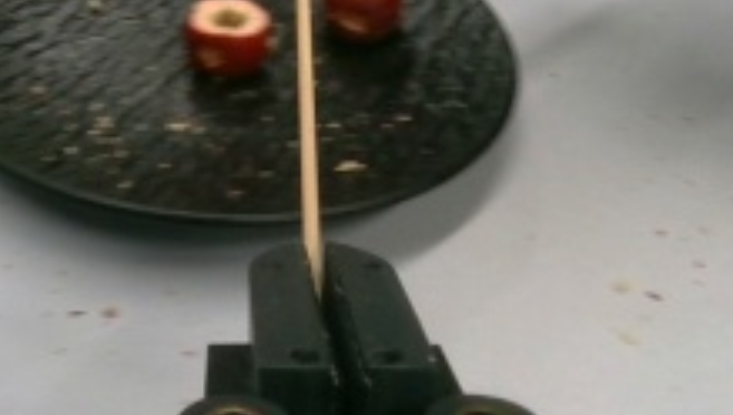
the spot at pixel (x=711, y=309) observed depth ... 228 millimetres
the spot at pixel (x=219, y=88) depth value ... 246 millimetres
the spot at pixel (x=232, y=61) depth ... 244 millimetres
the spot at pixel (x=537, y=219) distance from viewpoint ... 243 millimetres
